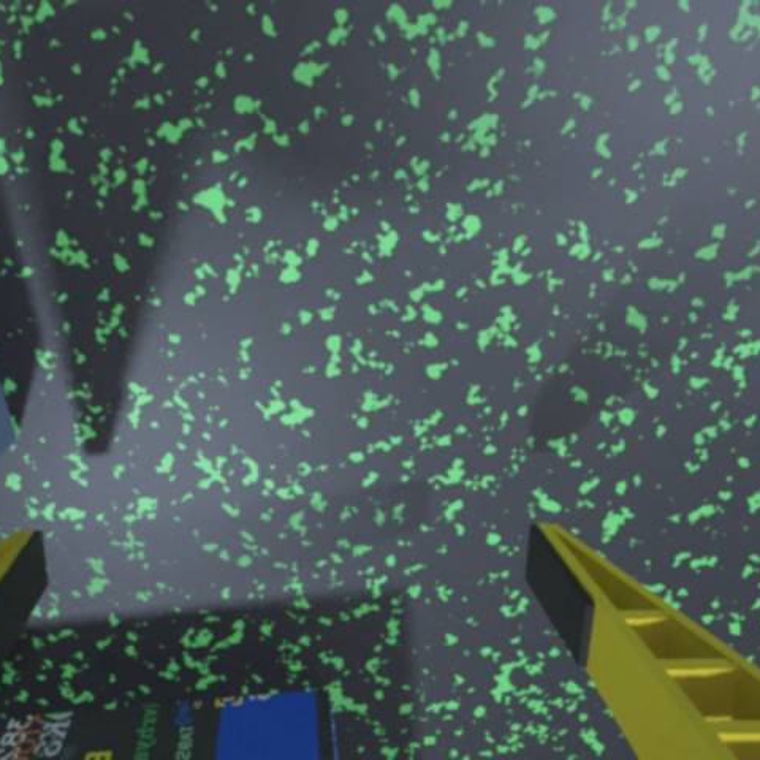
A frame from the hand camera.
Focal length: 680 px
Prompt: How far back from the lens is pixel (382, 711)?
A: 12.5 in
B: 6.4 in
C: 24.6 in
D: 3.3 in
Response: B

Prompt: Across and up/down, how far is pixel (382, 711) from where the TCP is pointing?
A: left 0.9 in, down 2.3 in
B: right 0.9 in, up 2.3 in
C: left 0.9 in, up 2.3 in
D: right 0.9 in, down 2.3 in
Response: D

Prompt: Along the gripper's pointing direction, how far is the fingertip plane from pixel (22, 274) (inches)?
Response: 0.9 in.

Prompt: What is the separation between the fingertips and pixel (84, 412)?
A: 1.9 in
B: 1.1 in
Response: A

